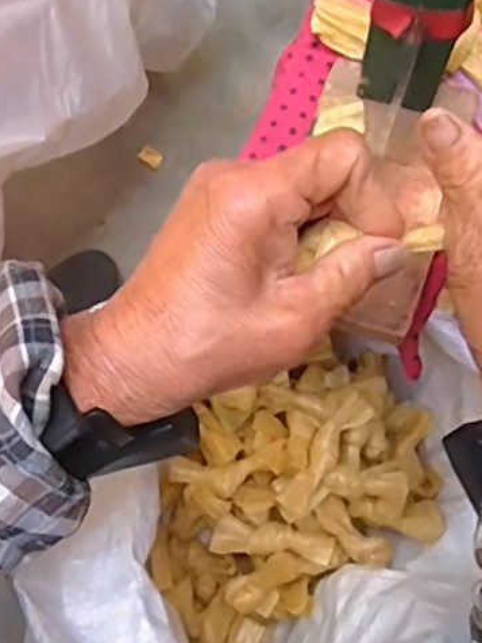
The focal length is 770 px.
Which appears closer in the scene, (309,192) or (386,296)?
(309,192)

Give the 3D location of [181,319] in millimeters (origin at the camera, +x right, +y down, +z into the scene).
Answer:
(-19, -1, 249)

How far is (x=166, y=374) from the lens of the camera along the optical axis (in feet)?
0.830

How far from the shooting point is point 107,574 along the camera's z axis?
37.7 centimetres

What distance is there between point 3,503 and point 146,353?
6.5 centimetres

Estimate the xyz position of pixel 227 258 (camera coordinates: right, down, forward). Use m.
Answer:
(-0.004, -0.020, 0.246)

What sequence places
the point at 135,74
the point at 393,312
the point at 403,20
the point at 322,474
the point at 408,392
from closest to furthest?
the point at 403,20, the point at 393,312, the point at 322,474, the point at 408,392, the point at 135,74

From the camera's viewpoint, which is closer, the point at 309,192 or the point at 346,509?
the point at 309,192

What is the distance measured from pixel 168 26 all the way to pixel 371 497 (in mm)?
485

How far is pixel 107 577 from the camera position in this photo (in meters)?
0.376

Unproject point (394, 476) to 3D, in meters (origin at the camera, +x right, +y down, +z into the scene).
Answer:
(0.089, 0.090, 0.451)

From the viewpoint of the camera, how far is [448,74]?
40.6 centimetres

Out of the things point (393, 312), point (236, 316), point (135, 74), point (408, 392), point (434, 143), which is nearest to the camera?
point (236, 316)

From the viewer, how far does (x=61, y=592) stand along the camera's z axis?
37.0 cm

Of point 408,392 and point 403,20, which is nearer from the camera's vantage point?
point 403,20

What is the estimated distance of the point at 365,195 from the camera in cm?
26.3

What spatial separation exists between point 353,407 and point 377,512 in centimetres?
6.9

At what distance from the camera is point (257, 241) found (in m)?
0.246

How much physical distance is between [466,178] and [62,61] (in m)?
0.369

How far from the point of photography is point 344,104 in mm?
392

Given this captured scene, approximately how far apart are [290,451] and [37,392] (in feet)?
0.761

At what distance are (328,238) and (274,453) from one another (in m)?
0.188

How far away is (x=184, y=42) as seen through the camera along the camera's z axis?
2.422 feet
